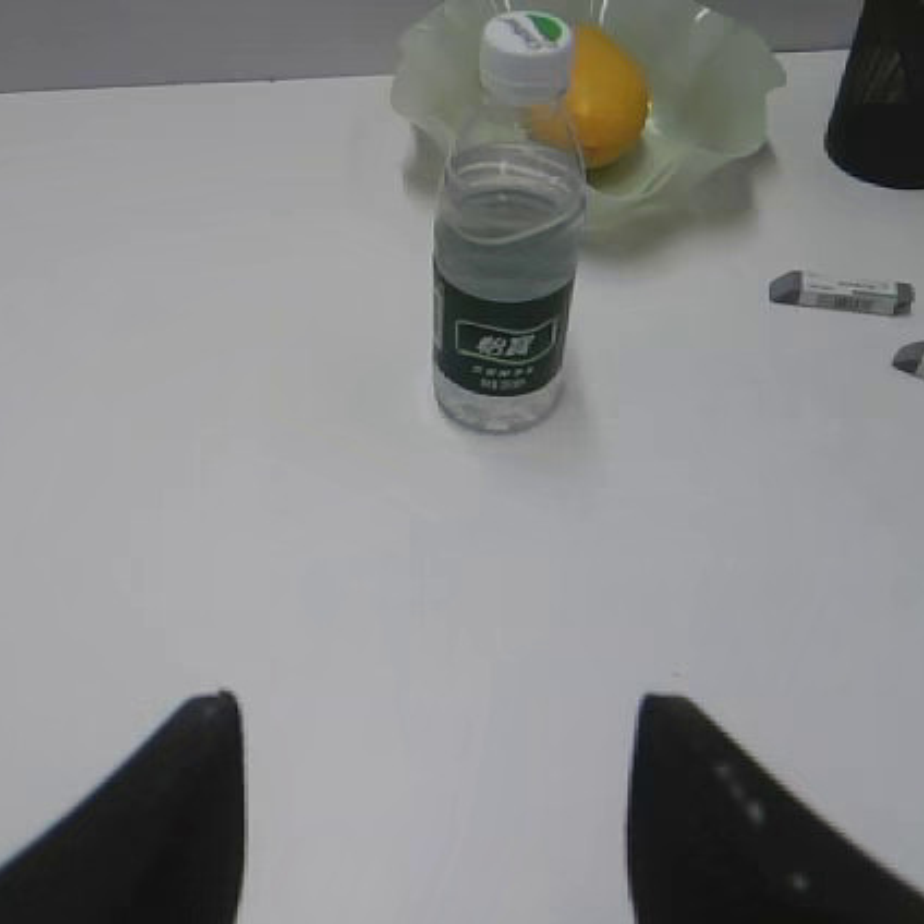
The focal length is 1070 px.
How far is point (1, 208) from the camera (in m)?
0.606
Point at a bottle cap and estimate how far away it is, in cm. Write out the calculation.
Pixel: (528, 44)
Edge pixels: (480, 57), (572, 57)
Size in pixels = 572 - 480 = 92 px
Physical size: about 3.1 cm
Depth = focal length * physical size / size in pixels = 1070 * 3.1 / 92 = 36.1 cm
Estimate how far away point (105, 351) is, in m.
0.523
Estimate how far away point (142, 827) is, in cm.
8.8
